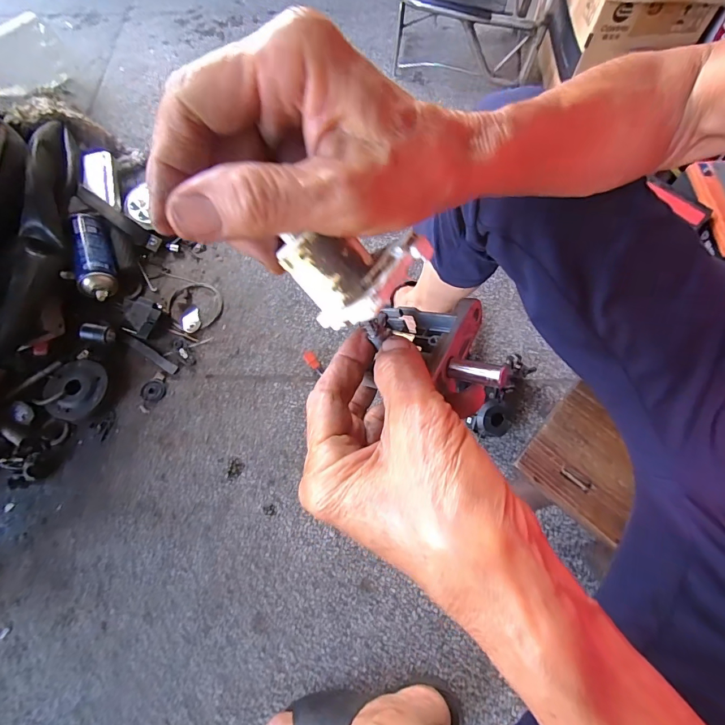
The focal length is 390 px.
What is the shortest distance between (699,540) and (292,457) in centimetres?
49.9

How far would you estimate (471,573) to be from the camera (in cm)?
11.8

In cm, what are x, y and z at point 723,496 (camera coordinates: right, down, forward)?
(28.7, 10.7, 31.1)

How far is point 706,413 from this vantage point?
1.073 feet

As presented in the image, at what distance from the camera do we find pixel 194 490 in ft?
2.03

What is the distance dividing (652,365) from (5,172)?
105.3 cm

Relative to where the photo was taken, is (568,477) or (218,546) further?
(218,546)

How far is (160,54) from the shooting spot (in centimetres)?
106.5

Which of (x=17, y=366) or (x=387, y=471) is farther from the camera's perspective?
(x=17, y=366)

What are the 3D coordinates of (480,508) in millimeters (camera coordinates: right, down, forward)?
(37, 46, 123)

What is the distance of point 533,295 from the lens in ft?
1.15

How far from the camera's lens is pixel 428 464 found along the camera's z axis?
13.2 centimetres

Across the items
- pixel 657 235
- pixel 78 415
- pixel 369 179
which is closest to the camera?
pixel 369 179

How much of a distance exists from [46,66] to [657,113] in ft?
4.59

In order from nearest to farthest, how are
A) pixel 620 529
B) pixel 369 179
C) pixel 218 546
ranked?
pixel 369 179, pixel 620 529, pixel 218 546

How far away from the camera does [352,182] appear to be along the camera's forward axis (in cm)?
12.7

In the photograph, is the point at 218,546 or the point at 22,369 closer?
the point at 218,546

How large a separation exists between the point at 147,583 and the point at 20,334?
20.10 inches

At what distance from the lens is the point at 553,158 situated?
20.3 centimetres

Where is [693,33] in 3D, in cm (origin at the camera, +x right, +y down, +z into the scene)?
(64.4, -64.1, 76.2)

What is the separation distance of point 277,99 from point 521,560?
166 millimetres

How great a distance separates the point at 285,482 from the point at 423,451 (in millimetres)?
531

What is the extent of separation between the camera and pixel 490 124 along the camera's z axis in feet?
0.54
